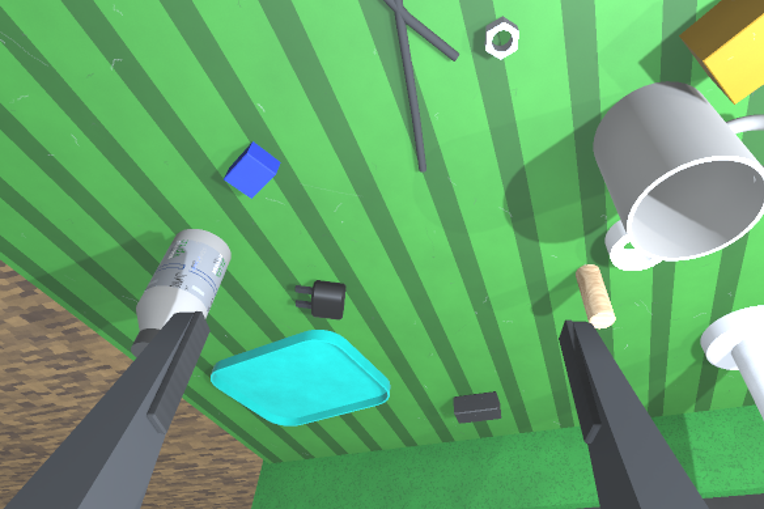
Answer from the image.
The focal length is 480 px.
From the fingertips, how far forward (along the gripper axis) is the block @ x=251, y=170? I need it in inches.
8.5 in from the fingertips.

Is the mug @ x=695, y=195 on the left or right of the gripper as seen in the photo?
I'd say right.

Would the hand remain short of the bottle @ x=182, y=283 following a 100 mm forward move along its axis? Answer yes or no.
yes

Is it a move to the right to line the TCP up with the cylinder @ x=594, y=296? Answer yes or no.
yes

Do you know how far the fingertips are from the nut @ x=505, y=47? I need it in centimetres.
The fingertips are 23.1 cm from the nut @ x=505, y=47.

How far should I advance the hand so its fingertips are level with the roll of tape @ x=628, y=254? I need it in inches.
9.0 in forward.

